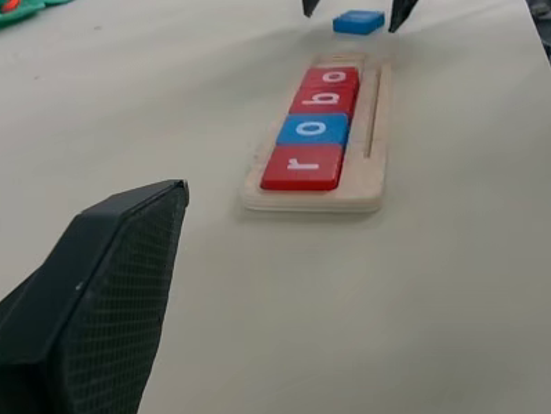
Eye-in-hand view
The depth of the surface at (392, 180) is 23 centimetres.
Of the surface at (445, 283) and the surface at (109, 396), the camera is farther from the surface at (445, 283).
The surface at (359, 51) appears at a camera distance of 35 centimetres.
